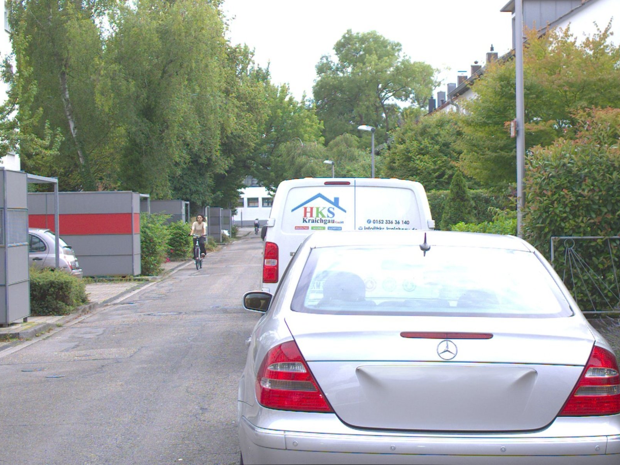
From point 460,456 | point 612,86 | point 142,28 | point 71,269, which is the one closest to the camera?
point 460,456

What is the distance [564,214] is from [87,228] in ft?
72.0

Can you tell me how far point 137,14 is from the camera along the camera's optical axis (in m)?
47.3

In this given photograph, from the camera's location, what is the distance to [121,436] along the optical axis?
9.33 m

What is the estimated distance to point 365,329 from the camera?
550 centimetres

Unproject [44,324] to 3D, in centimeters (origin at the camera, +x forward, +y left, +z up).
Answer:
(1909, 380, -132)

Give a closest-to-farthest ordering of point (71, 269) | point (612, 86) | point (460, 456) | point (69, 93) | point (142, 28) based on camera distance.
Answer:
point (460, 456), point (612, 86), point (71, 269), point (142, 28), point (69, 93)

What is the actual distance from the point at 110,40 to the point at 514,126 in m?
30.9

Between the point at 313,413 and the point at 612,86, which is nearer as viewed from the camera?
the point at 313,413

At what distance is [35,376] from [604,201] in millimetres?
6526

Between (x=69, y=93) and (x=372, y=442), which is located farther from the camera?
(x=69, y=93)

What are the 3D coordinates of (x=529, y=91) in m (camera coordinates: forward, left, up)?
(18.98, -3.15, 2.01)

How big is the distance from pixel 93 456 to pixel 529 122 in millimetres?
12119

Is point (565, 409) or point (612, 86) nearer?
point (565, 409)

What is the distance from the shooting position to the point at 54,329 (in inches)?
754

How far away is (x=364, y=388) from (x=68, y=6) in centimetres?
4555

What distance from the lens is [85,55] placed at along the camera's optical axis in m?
47.8

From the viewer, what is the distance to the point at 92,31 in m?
47.8

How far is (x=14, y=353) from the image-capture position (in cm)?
1610

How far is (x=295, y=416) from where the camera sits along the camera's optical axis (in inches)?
217

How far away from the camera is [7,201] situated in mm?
19018

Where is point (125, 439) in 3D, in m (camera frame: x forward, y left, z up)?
(9.24, 1.28, -1.43)

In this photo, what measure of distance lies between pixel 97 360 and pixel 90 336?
3.34 metres
